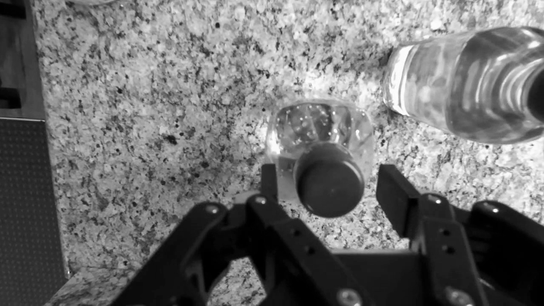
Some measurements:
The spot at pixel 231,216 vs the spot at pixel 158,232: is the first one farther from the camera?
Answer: no
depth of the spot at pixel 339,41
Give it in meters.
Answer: ~0.289 m
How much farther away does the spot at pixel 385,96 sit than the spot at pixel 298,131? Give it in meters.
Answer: ~0.112 m
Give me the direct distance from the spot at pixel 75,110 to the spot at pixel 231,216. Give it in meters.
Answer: ~0.274 m
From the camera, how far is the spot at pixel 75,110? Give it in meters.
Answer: ~0.312 m
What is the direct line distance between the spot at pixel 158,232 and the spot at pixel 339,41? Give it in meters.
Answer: ~0.274 m
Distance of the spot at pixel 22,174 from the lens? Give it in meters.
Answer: ~1.259 m
